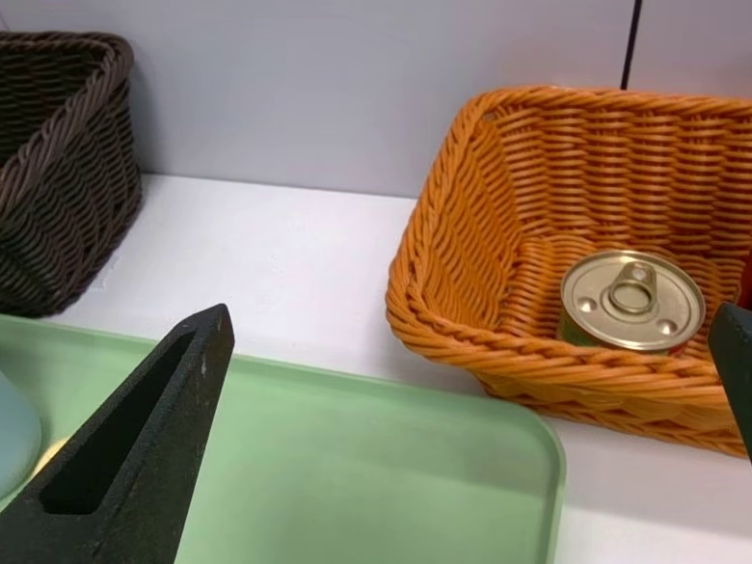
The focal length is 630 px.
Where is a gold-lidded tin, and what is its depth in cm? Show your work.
Location: (630, 297)
Edge pixels: (561, 293), (704, 309)
Span in pixels = √((704 - 561)² + (309 - 293)²) = 144 px
Real span ≈ 6.5 cm
Distance = focal length × real span / span in pixels = 630 × 6.5 / 144 = 28.4 cm
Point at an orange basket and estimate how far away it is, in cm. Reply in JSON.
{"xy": [578, 172], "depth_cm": 35.9}
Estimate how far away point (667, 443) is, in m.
0.298
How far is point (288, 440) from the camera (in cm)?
31.3
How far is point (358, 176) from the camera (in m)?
0.435
